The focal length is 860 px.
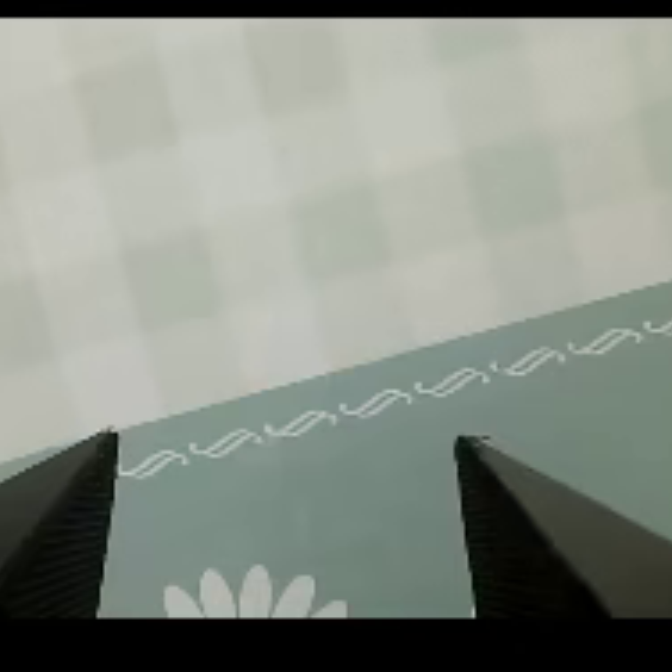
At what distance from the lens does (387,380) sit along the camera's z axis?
15.08 inches

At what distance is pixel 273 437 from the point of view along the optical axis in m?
0.382

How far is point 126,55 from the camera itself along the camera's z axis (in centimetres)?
37.3

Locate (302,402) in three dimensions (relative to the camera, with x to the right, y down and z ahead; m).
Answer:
(-0.015, 0.029, 0.382)

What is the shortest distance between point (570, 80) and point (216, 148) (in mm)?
157

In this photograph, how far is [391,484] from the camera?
384 millimetres

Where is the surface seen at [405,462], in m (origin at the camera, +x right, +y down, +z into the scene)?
(0.031, 0.057, 0.384)

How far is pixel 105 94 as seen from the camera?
1.226 feet

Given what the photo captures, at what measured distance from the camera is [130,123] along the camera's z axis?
1.229 feet

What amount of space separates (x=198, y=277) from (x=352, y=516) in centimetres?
12.7

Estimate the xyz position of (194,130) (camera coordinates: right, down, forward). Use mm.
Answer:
(-62, -91, 376)

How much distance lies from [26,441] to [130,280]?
3.38 inches

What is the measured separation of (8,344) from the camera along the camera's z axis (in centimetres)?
37.7

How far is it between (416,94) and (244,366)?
0.464ft

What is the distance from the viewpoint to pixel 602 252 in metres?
0.384

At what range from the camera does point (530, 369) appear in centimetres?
38.5

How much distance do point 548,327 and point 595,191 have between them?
0.063 m

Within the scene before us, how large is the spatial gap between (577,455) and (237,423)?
5.97 inches
